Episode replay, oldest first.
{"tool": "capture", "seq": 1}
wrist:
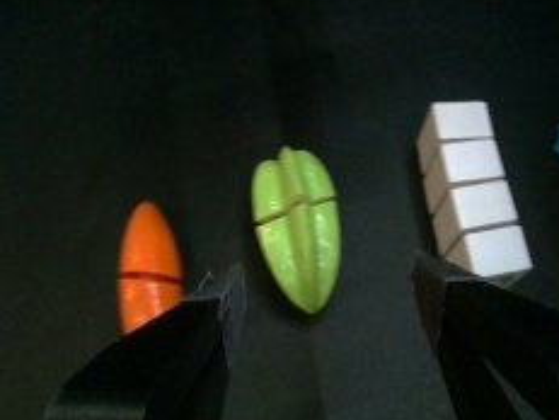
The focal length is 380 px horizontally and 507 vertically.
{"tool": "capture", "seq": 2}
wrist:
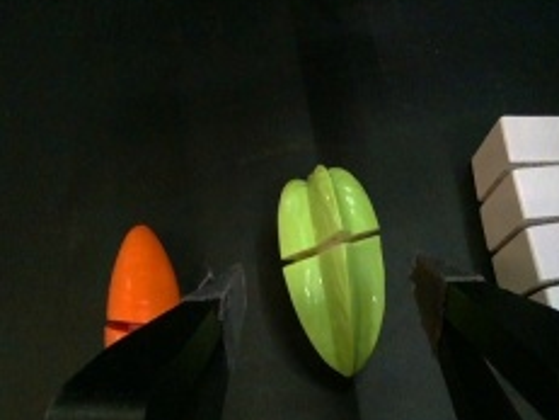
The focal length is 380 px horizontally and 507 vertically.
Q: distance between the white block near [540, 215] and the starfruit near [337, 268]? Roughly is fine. 10 cm
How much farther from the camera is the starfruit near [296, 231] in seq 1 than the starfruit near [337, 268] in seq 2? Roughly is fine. 5 cm
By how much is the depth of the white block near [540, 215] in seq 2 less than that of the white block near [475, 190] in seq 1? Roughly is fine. 5 cm
